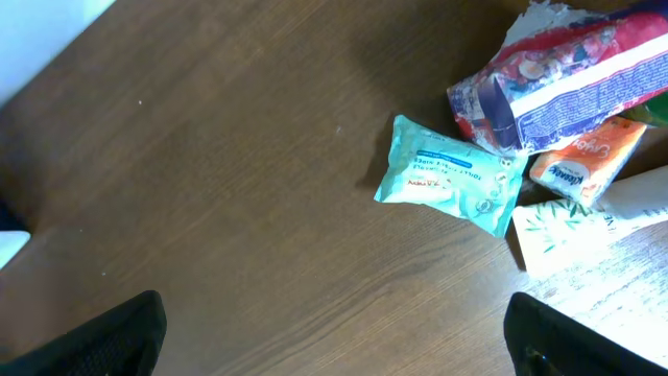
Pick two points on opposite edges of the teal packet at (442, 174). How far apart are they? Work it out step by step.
Real size: about 11.7 cm
Edges: (388, 158), (516, 196)
Apparent size = sqrt((516 - 388)^2 + (196 - 158)^2) = 134 px
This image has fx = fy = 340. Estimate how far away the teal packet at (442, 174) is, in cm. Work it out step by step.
Distance from the camera = focal length * real size / apparent size = 340 * 11.7 / 134 = 29.7 cm
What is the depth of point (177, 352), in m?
0.379
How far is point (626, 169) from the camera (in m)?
0.315
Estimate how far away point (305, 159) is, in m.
0.351
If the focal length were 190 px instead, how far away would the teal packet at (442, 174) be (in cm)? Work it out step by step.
Distance from the camera = focal length * real size / apparent size = 190 * 11.7 / 134 = 16.6 cm
